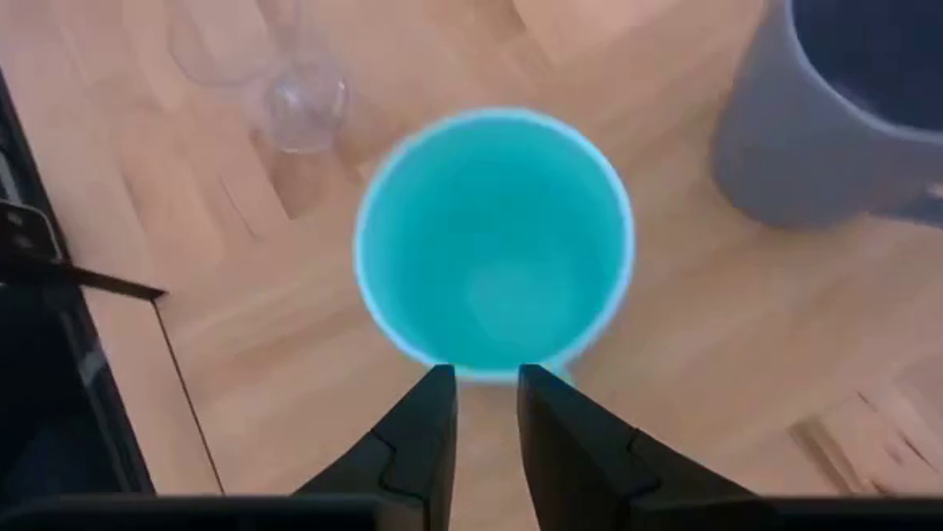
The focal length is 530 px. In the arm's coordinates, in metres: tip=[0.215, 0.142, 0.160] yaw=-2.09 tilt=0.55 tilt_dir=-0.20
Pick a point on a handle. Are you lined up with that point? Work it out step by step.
Handle: pixel (938, 211)
Going straight down, the gripper lands at: (512, 384)
Gap right in the picture ≈ 0.143 m
Gap up in the picture ≈ 0.058 m
Picture right, in the arm's axes = (cos(yaw), sin(yaw)) = (cos(-2.09), sin(-2.09)) = (-0.496, -0.868)
Picture up, in the arm's axes = (-sin(yaw), cos(yaw)) = (0.868, -0.496)
Move = gap right × picture right + gap up × picture up = 0.143 × (-0.496, -0.868) + 0.058 × (0.868, -0.496) = (-0.021, -0.153) m
Target = tip + move = (0.215, 0.142) + (-0.021, -0.153) = (0.194, -0.011) m
Length of the move = √((-0.021)² + (-0.153)²) = 0.154 m
Lined up (within 0.02 m)? 0.154 ≥ 0.02, so no
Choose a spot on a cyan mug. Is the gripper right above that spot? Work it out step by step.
Cyan mug: pixel (497, 227)
Going straight down, the gripper lands at: (512, 384)
Gap right in the picture ≈ -0.010 m
Gap up in the picture ≈ 0.067 m
Picture right, in the arm's axes = (cos(yaw), sin(yaw)) = (cos(-2.09), sin(-2.09)) = (-0.496, -0.868)
Picture up, in the arm's axes = (-sin(yaw), cos(yaw)) = (0.868, -0.496)
Move = gap right × picture right + gap up × picture up = -0.010 × (-0.496, -0.868) + 0.067 × (0.868, -0.496) = (0.063, -0.025) m
Target = tip + move = (0.215, 0.142) + (0.063, -0.025) = (0.278, 0.117) m
Length of the move = √(0.063² + (-0.025)²) = 0.068 m
Lined up (within 0.02 m)? 0.068 ≥ 0.02, so no
